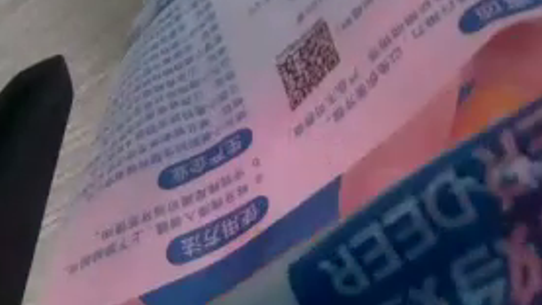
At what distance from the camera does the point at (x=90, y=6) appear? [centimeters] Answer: about 20.3 centimeters
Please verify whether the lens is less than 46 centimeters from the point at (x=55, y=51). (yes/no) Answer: yes
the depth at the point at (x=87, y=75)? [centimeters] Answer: about 21.3 centimeters
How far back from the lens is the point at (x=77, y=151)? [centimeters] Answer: about 22.5 centimeters
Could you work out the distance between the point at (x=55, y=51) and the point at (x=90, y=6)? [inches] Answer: about 0.8 inches
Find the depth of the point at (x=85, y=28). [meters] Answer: about 0.207 meters
